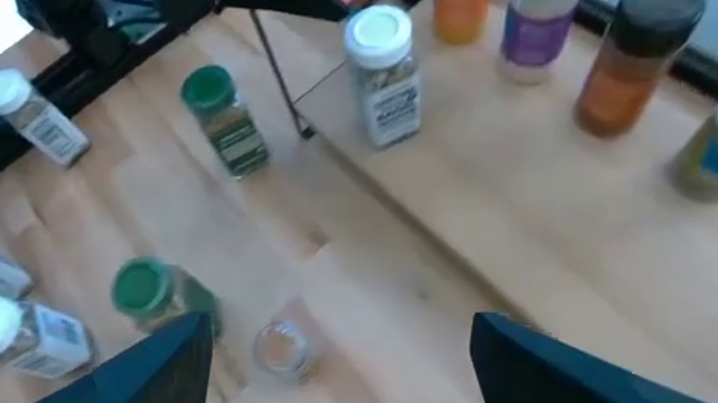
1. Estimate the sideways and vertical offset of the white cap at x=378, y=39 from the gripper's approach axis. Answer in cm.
right 4.2cm / up 7.0cm
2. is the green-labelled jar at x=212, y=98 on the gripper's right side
no
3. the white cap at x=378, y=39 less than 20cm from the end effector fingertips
no
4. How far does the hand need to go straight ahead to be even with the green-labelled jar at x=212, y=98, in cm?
approximately 32.1cm
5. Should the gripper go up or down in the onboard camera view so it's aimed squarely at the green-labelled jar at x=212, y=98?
up
